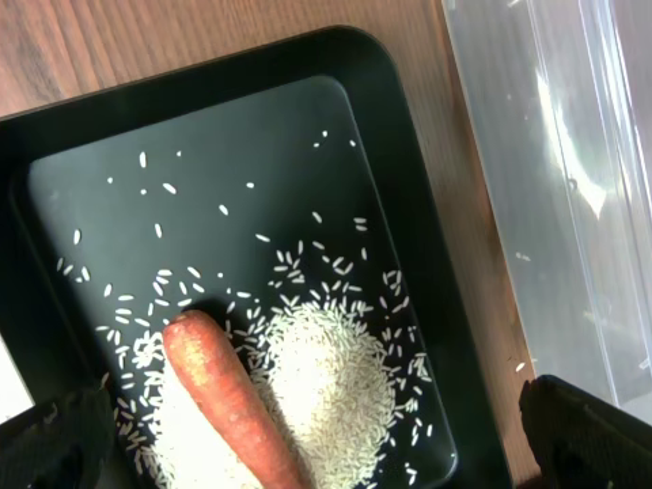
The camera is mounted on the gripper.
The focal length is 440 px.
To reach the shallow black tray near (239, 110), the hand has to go left.
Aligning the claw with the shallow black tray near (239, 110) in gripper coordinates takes 3.6 cm to the left and 3.6 cm up.
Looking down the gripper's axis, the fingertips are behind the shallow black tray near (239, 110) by 15.2 cm.
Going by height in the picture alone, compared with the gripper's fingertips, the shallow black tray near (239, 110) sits higher.
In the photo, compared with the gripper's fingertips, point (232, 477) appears lower.
